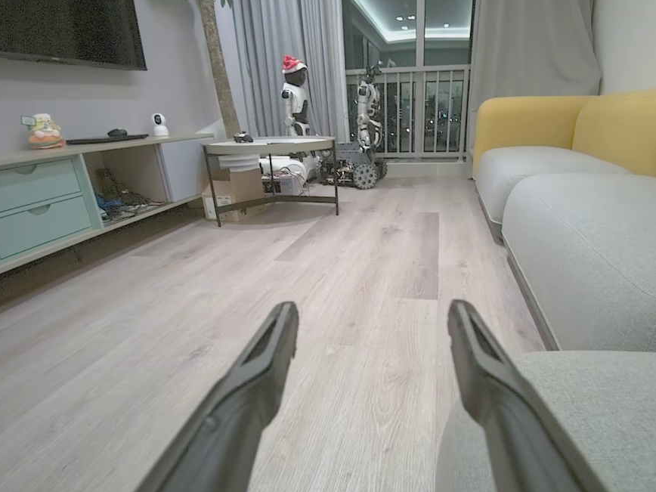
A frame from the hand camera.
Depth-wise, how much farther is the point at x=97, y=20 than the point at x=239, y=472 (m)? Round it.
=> 2.0 m.
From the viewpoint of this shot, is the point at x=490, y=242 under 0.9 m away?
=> No.
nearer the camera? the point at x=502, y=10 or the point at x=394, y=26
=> The point at x=502, y=10.
